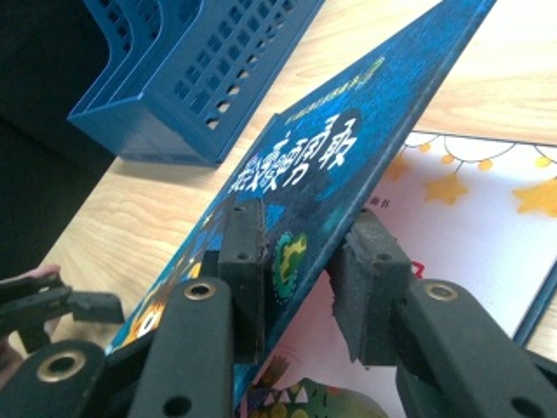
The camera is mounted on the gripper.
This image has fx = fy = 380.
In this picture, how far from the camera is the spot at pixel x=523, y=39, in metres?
0.201 metres.
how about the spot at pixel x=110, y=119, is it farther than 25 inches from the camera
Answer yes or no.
No.
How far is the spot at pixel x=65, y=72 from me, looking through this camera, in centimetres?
104.8 centimetres.
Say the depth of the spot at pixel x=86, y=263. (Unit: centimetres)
40.2 centimetres.
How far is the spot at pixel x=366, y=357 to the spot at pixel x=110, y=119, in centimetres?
36.0 centimetres.
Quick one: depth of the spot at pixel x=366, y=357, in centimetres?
7.9 centimetres.
